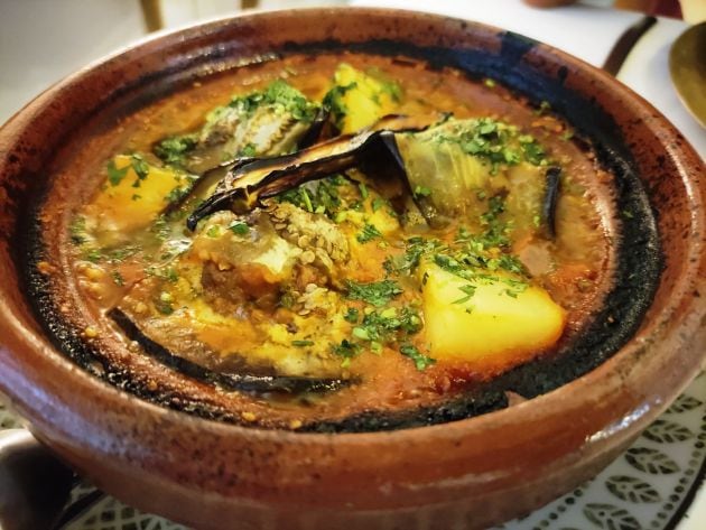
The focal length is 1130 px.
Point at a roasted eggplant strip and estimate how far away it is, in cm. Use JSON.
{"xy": [307, 166], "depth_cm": 37.1}
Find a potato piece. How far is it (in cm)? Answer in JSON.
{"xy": [486, 321], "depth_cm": 33.7}
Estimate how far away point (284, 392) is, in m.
0.330
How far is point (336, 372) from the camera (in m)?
0.336
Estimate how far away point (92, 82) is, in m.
0.422
